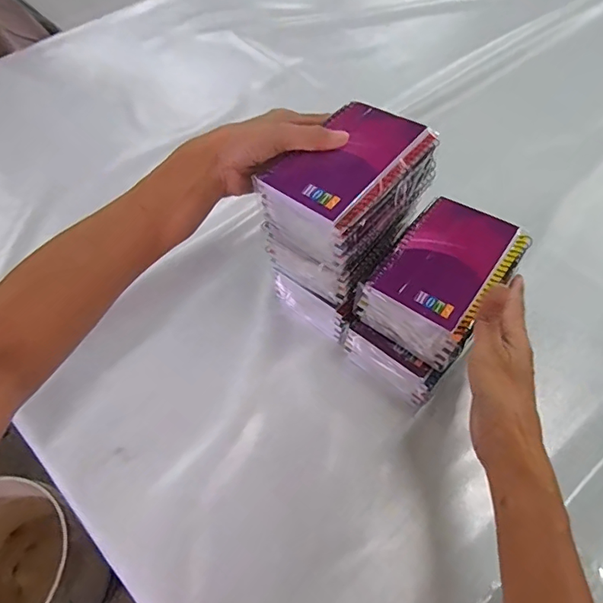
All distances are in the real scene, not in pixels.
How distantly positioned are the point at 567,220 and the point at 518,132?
6.39 inches

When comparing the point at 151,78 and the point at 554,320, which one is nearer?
the point at 554,320

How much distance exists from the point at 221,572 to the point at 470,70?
0.744 meters

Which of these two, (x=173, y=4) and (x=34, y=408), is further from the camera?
(x=173, y=4)

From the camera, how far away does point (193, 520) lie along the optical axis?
41.3cm

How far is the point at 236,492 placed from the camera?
429mm

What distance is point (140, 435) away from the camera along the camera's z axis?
444mm

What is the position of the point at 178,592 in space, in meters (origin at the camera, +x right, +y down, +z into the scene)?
(-0.100, 0.236, 0.386)

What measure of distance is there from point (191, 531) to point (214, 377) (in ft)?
0.451

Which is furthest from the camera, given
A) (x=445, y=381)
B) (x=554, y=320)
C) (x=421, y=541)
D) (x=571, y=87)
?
(x=571, y=87)

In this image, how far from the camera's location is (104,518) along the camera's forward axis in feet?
1.333

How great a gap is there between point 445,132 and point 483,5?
1.265ft

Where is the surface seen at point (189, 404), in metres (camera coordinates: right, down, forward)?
(-0.107, 0.099, 0.457)

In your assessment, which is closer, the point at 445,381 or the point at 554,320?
the point at 445,381

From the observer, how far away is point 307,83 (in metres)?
0.749

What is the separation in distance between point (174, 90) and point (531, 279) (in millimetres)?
580

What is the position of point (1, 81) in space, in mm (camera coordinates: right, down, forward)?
(-464, -339, 736)

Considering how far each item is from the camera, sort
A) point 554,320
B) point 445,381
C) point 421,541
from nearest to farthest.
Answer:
point 421,541 → point 445,381 → point 554,320

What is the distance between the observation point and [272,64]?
74.4cm

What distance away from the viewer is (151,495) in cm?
41.5

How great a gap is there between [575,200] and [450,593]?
0.494 m

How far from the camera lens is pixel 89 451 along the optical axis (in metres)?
0.438

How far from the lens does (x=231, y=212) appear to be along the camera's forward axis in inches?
22.95
